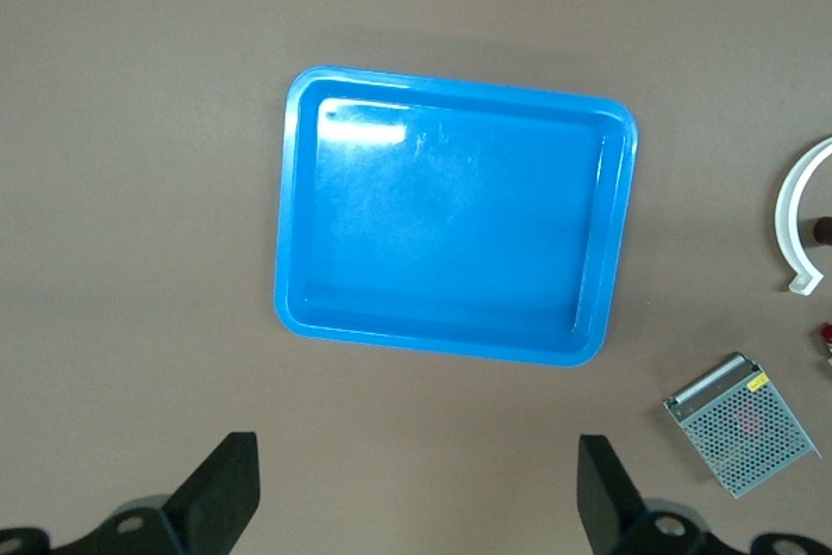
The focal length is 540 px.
You're looking through the wrist camera. How would you move to aim straight at the blue tray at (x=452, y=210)? Give it in meters. Reply in plain English. -> That's 0.010 meters to the right and 0.077 meters up.
Determine if the end effector, advanced 0.3 meters along its pointing direction, would still be short of the blue tray. Answer yes or no. -> yes
